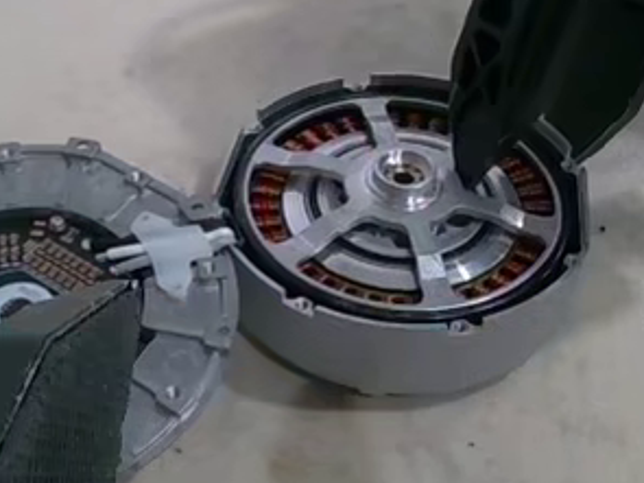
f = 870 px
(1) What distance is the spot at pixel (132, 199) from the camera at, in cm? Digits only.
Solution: 19
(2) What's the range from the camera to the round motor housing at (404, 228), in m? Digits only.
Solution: 0.20
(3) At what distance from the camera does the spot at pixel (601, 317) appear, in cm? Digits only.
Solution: 20
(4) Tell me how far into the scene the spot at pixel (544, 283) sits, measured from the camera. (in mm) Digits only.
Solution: 189
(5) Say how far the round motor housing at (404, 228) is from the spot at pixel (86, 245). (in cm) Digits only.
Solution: 7
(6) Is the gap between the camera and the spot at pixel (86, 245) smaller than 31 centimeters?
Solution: Yes.
